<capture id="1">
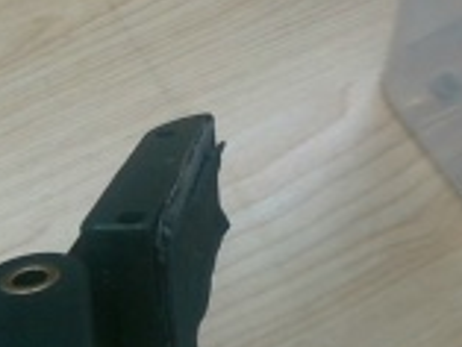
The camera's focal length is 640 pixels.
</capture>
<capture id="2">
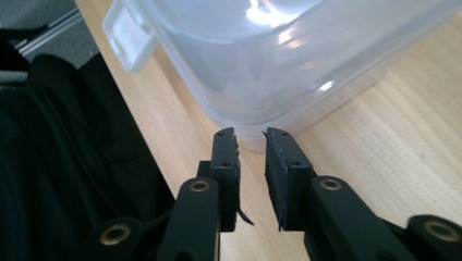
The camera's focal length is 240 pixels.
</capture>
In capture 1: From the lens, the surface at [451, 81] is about 213 millimeters away.
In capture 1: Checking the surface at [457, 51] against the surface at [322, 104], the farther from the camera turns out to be the surface at [322, 104].
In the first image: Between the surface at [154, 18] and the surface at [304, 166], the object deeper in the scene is the surface at [154, 18].
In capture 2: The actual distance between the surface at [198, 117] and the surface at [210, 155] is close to 46 millimeters.
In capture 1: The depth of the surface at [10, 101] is 277 millimeters.
